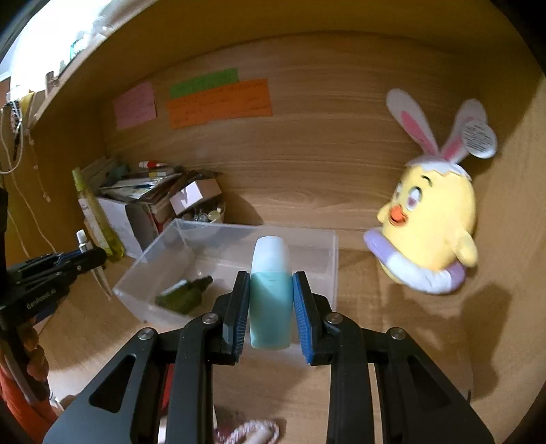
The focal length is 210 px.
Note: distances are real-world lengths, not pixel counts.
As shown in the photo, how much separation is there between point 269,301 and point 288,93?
11.67 inches

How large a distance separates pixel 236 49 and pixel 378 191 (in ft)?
1.109

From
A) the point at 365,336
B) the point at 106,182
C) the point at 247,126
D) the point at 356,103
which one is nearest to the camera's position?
the point at 365,336

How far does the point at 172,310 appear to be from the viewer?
0.711ft

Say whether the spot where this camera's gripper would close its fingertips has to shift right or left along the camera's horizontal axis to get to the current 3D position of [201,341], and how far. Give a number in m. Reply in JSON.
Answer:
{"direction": "left", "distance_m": 0.023}

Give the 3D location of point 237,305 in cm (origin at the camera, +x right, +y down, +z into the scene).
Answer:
(-1.3, 3.2, 8.1)

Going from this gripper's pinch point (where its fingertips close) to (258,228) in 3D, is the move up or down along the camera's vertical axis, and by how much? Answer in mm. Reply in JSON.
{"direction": "up", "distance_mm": 34}

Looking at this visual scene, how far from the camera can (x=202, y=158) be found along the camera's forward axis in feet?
1.239

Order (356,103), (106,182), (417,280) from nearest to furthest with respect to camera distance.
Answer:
(417,280)
(356,103)
(106,182)

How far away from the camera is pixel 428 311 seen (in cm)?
21.2

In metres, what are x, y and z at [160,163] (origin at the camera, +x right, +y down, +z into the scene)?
(-0.232, -0.134, 0.392)

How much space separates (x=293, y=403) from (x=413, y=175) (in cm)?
29.5

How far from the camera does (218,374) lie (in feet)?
0.629

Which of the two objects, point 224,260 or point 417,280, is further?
point 224,260

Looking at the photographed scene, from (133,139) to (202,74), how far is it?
0.764ft

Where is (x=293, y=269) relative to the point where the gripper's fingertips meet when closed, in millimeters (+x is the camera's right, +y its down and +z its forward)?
(36, 28, 184)

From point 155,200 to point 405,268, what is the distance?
1.277 feet

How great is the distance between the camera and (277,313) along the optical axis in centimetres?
10.6

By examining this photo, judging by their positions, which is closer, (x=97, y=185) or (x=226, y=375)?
(x=226, y=375)

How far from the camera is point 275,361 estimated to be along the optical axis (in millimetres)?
202

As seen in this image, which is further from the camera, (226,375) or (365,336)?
(226,375)

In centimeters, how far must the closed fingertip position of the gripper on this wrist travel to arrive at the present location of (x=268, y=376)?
14.0

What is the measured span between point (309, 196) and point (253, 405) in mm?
330

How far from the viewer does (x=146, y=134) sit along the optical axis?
37.2 cm

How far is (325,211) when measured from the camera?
37.6 centimetres

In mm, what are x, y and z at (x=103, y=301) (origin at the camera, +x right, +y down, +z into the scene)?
(-303, 137, 277)

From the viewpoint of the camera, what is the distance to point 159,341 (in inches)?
2.42
